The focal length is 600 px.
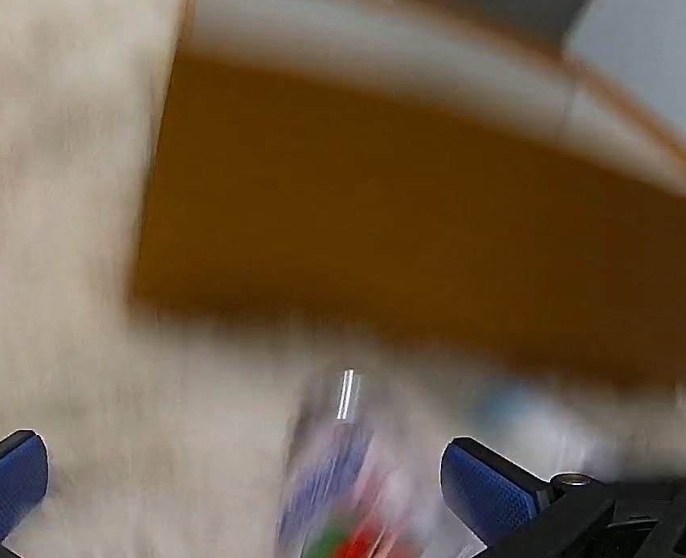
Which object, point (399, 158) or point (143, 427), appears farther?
point (399, 158)

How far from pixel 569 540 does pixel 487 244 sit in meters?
0.149

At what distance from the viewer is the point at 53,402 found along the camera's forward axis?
151mm

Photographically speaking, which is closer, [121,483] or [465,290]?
[121,483]

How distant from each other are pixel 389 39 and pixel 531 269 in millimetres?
213

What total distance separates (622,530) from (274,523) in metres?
0.086

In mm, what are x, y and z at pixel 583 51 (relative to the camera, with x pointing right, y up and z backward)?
(1004, 916, -2206)

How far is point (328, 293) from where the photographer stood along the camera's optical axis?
0.216 metres

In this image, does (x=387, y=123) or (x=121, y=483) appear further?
(x=387, y=123)

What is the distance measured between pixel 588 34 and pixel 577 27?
0.088 metres

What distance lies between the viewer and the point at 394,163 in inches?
7.50

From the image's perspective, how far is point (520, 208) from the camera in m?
0.210

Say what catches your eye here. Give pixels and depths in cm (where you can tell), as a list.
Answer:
- small bottle (342, 492)
- cream fleece (73, 227): 22.8 cm

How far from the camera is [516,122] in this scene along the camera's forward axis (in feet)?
0.619

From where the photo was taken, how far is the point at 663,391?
0.958ft

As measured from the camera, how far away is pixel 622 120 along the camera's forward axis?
36.1 cm

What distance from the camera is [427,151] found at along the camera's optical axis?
0.623 feet

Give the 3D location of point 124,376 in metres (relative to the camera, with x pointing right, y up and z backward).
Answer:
(-0.063, -0.028, -0.165)
